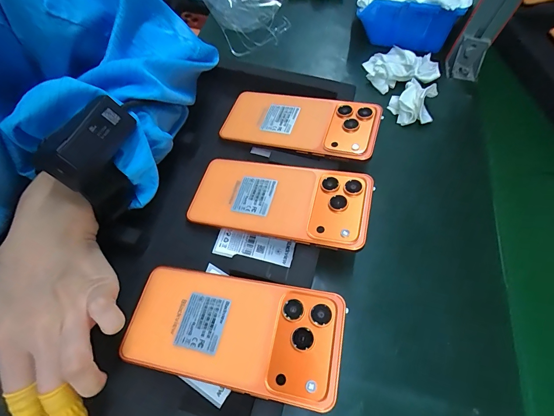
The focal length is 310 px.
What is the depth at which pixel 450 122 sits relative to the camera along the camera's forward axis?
1.263 ft

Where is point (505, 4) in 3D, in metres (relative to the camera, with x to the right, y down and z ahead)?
(0.268, -0.239, 0.367)

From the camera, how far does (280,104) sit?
0.35m

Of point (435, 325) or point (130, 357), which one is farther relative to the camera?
point (435, 325)

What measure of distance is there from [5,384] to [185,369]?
109 mm

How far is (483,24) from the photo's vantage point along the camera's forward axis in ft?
1.29

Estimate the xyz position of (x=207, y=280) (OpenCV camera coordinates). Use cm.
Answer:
(-5.7, 5.9, 25.5)

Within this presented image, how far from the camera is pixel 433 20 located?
1.334 ft

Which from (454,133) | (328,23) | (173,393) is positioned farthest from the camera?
(328,23)

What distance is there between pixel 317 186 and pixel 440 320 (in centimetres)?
16.3

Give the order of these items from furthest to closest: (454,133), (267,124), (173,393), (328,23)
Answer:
(328,23)
(454,133)
(267,124)
(173,393)

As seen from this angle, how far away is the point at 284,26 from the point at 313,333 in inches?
16.57

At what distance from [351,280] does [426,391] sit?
0.335 feet

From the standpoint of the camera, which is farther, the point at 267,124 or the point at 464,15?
the point at 464,15

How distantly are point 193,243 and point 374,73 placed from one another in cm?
30.8

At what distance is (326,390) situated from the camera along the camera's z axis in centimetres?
20.2

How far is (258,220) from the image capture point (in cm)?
27.7

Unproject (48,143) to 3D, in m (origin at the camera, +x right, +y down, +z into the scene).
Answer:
(-0.154, -0.043, 0.210)

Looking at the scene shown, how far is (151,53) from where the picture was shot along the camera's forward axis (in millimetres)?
261

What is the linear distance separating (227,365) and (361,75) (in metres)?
0.38

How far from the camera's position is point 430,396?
24.5 centimetres

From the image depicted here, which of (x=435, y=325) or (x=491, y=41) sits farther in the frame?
(x=491, y=41)

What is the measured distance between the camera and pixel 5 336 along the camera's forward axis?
0.20 meters
